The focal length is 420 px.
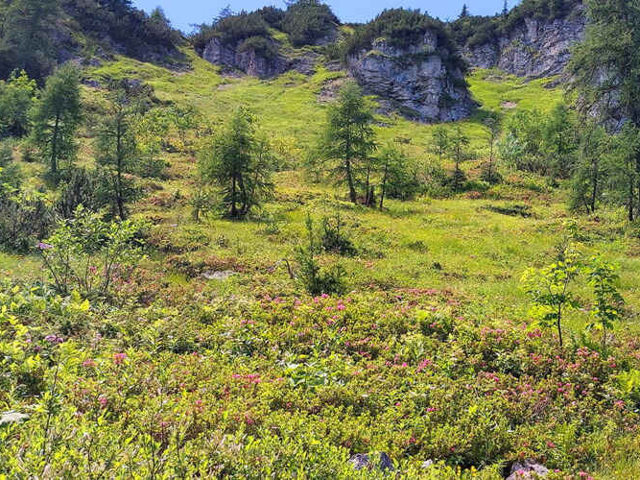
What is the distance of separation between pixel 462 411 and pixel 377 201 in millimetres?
26488

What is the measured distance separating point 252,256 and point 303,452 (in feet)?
36.9

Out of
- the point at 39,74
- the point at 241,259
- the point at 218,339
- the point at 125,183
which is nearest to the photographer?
the point at 218,339

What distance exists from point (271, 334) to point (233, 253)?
780 cm

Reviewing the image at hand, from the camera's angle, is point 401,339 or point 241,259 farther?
point 241,259

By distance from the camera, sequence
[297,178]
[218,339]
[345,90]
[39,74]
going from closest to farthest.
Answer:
[218,339]
[345,90]
[297,178]
[39,74]

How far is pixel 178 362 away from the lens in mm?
6474

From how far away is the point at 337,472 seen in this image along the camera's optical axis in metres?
3.80

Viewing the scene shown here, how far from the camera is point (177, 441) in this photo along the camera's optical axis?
3.16 metres

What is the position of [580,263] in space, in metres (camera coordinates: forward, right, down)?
(8.59, 5.25, 0.47)

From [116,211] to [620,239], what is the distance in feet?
80.7

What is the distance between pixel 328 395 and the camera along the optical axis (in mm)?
5901

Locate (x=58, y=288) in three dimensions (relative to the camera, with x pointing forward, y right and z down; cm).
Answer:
(909, -566, 104)

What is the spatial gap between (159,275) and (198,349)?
5.37 metres

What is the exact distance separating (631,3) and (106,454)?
29.7 meters

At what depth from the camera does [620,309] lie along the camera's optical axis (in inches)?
459

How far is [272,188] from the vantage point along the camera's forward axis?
26.2 m

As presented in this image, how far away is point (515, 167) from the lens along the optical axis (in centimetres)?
4340

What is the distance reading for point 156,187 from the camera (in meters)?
30.6

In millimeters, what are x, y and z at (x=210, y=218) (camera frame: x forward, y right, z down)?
(23063, -5974, -1183)

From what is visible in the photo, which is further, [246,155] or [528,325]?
[246,155]

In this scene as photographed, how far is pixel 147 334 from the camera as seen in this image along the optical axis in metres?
6.92

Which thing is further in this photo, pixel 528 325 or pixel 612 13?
pixel 612 13
